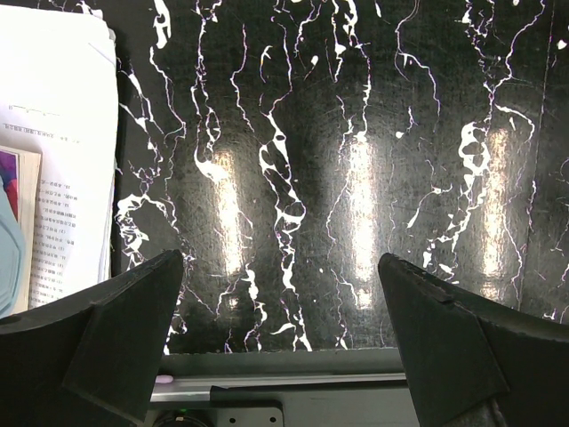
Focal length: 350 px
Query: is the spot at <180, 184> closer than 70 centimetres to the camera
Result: Yes
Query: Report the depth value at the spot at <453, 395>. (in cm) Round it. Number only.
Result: 9
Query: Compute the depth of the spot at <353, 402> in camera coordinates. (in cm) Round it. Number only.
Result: 34
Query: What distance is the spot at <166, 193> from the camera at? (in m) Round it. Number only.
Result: 0.30
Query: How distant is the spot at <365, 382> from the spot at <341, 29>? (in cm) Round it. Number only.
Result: 32
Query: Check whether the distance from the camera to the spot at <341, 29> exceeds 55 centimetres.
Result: No
